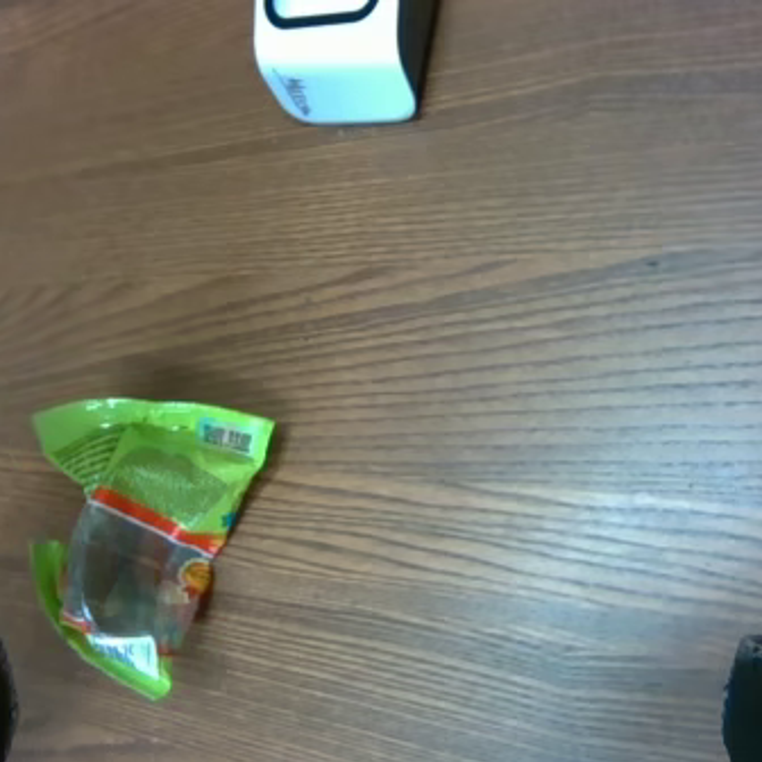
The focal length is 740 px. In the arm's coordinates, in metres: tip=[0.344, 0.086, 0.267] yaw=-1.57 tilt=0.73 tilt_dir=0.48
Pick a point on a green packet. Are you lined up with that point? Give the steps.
Green packet: pixel (162, 461)
Going straight down, the gripper lands at: (591, 593)
Gap right in the image ~ -0.230 m
Gap up in the image ~ 0.069 m
Image right, in the arm's axes = (cos(yaw), sin(yaw)) = (cos(-1.57), sin(-1.57)) = (0.001, -1.000)
Image up, in the arm's axes = (-sin(yaw), cos(yaw)) = (1.000, 0.001)
Move = gap right * image right + gap up * image up = -0.230 * (0.001, -1.000) + 0.069 * (1.000, 0.001) = (0.069, 0.230) m
New position = tip + move = (0.344, 0.086) + (0.069, 0.230) = (0.413, 0.316) m
Length of the move = sqrt(0.069**2 + 0.230**2) = 0.240 m
Lined up (within 0.02 m)? 0.240 >= 0.02, so no
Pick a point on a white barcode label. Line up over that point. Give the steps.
White barcode label: pixel (227, 438)
Going straight down, the gripper lands at: (591, 593)
Gap right in the image ~ -0.194 m
Gap up in the image ~ 0.082 m
Image right, in the arm's axes = (cos(yaw), sin(yaw)) = (cos(-1.57), sin(-1.57)) = (0.001, -1.000)
Image up, in the arm's axes = (-sin(yaw), cos(yaw)) = (1.000, 0.001)
Move = gap right * image right + gap up * image up = -0.194 * (0.001, -1.000) + 0.082 * (1.000, 0.001) = (0.082, 0.194) m
New position = tip + move = (0.344, 0.086) + (0.082, 0.194) = (0.426, 0.280) m
Length of the move = sqrt(0.082**2 + 0.194**2) = 0.211 m
Already lined up (within 0.02 m)? 0.211 >= 0.02, so no
